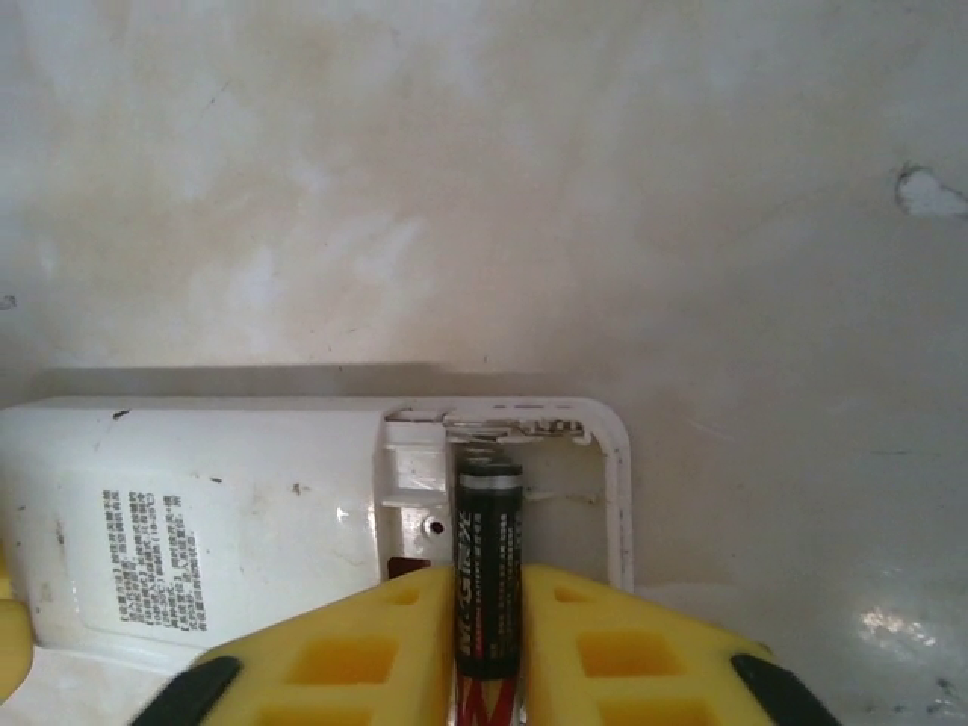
Operator: vertical offset, wrist-cam image, gripper line to the black cylindrical battery at (489, 492)
Robot: Up by 2.0 cm.
Operator: The black cylindrical battery at (489, 492) — depth?
Robot: 8.5 cm.
